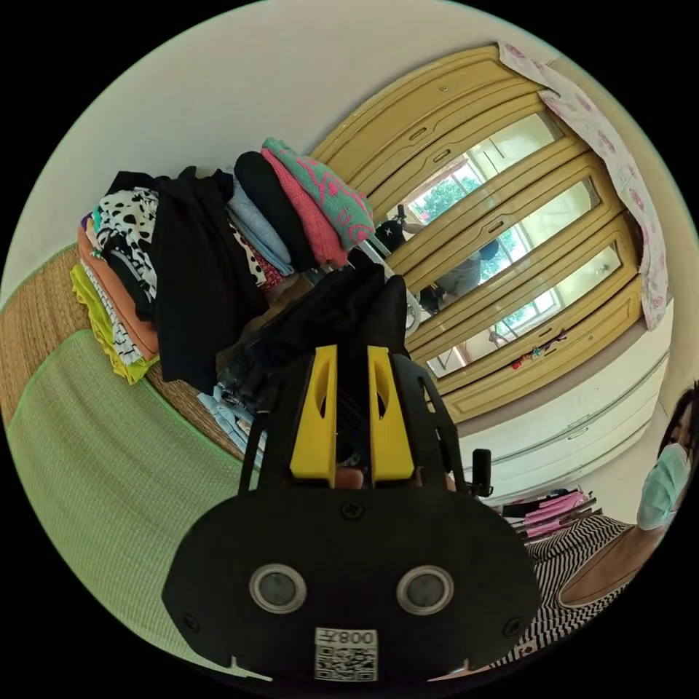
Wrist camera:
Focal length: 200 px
[request] Identify the one closer to the camera: the spot at (424, 295) or the spot at (384, 494).
[reply] spot at (384, 494)
[request] Who's closer to the camera, the spot at (279, 293) or the spot at (263, 510)?
[reply] spot at (263, 510)
[request] The spot at (415, 502) — depth in centimetres? A rough figure will do. Digits only.
[reply] 5
[request] Tell me the distance from the viewpoint to the spot at (292, 469). Measure in centimetres. A rough figure will do. Digits only.
[reply] 6
[request] In this picture, how far from the camera is the spot at (402, 461) in centimetres? A rough figure will do. Digits only.
[reply] 6
